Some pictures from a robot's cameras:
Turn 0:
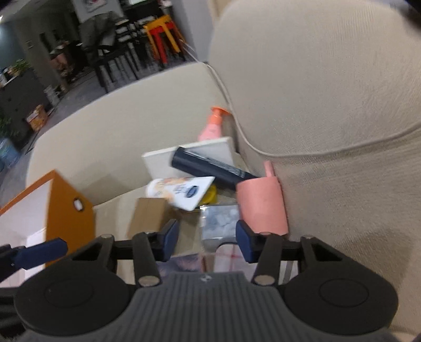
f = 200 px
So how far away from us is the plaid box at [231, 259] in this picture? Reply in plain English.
The depth is 19.5 cm.

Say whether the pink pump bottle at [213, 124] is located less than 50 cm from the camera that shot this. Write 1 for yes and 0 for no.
1

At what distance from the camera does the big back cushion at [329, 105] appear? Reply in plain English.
I'd say 14.0 cm.

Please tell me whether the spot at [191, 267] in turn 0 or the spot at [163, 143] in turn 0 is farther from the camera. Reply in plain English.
The spot at [163, 143] in turn 0 is further.

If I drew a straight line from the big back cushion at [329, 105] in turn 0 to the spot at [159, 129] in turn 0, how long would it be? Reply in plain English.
Roughly 31.4 cm in a straight line.

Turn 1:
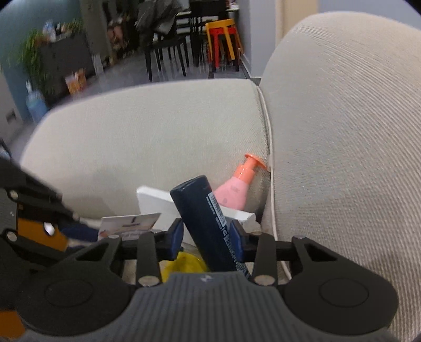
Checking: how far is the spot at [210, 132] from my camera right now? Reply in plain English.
It's about 25.9 cm away.

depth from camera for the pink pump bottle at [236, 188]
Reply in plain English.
Estimated at 22.7 cm.

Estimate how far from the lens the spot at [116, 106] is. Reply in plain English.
It's 30.9 cm away.

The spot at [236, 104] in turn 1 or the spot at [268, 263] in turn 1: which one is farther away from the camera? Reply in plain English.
I'd go with the spot at [236, 104] in turn 1.

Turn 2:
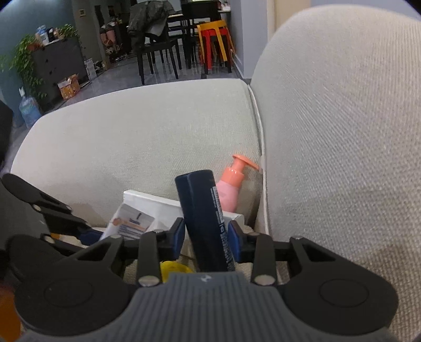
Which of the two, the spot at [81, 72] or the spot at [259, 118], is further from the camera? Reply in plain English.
The spot at [81, 72] sits farther back.

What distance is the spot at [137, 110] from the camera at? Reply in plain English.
It's about 27.4 cm away.

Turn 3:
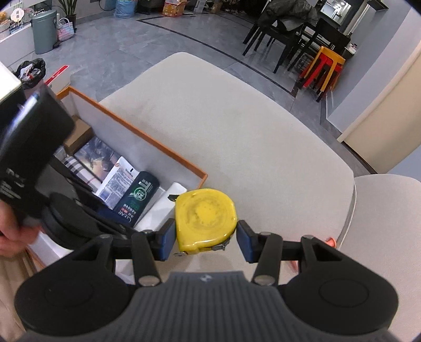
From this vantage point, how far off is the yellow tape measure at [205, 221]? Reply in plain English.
Depth: 11.8 cm.

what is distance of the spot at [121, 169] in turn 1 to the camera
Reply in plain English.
24.8 cm or so.

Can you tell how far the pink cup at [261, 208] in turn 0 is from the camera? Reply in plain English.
Approximately 21.6 cm.

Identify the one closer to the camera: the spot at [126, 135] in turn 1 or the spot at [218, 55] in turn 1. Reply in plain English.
The spot at [126, 135] in turn 1 is the nearer one.

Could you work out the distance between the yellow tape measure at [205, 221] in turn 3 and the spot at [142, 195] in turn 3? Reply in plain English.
Straight line: 20.5 cm.

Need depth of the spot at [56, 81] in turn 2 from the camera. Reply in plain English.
Somewhere near 208.0 cm.

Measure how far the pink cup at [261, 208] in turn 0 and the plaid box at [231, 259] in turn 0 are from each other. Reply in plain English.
Looks like 6.6 cm.

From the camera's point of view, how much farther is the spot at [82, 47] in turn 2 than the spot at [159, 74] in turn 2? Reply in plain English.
64.0 cm more distance.

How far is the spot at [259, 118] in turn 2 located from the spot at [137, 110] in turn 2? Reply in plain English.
approx 17.9 cm

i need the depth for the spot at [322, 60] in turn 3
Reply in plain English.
I'd say 141.2 cm.

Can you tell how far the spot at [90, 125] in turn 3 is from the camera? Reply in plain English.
Around 30.9 cm.

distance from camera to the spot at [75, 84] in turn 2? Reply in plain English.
It's roughly 231.5 cm from the lens.

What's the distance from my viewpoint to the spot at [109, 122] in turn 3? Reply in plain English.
The spot at [109, 122] in turn 3 sits about 27.5 cm away.

